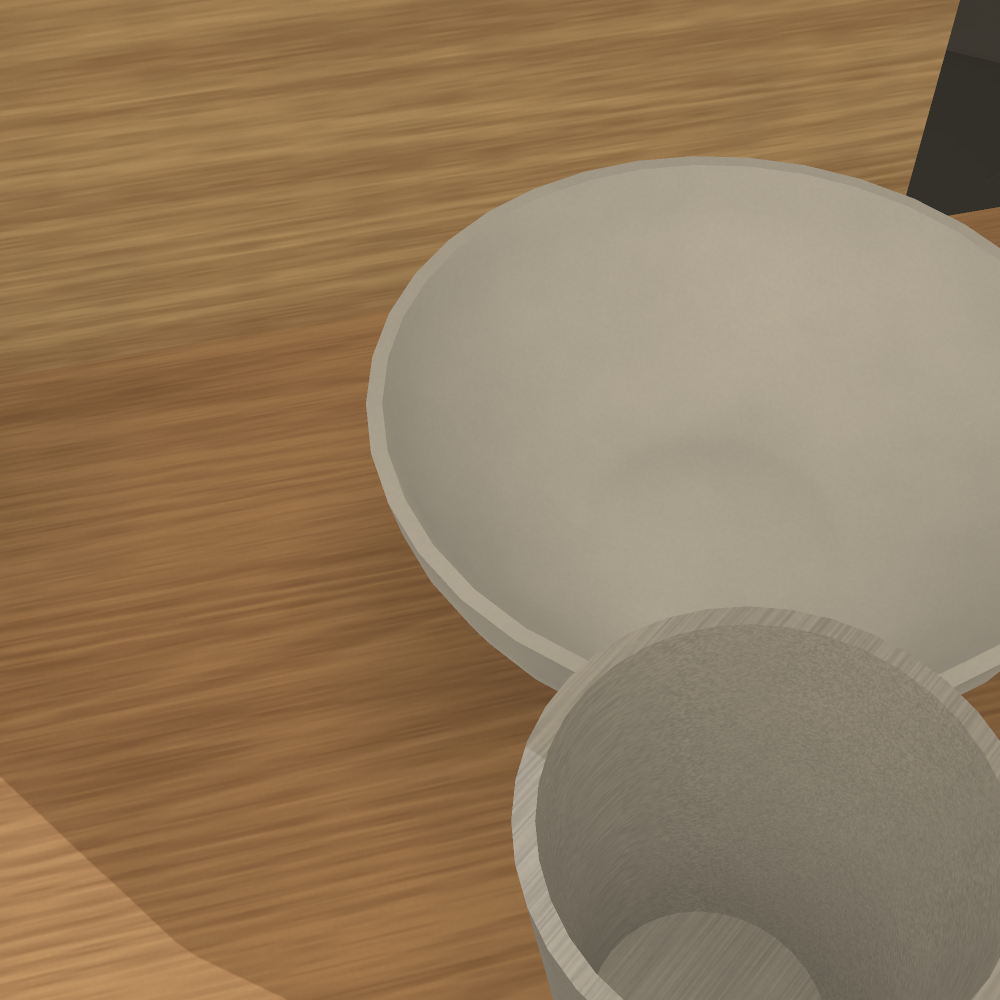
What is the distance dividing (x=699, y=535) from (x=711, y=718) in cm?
9.3

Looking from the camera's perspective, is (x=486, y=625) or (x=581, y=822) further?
(x=486, y=625)

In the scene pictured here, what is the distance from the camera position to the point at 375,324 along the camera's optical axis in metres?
0.35

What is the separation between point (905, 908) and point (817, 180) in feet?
0.53

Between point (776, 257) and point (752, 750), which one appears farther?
point (776, 257)

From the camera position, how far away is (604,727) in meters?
0.20

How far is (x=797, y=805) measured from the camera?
0.733 ft

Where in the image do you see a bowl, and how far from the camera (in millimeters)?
[701, 412], 323 millimeters

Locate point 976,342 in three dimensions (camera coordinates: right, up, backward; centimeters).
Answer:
(9.9, 3.3, -29.9)

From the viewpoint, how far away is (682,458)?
1.036 feet

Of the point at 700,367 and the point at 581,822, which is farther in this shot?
the point at 700,367

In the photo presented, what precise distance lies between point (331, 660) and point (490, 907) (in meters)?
0.06

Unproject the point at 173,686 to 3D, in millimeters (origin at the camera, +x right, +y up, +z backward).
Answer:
(-64, -37, -284)

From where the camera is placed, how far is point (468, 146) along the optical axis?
0.71 meters

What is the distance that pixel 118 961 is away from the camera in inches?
9.81

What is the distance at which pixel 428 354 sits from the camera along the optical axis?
0.955ft

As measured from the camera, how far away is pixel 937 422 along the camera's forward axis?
304 mm

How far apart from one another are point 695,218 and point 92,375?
144mm
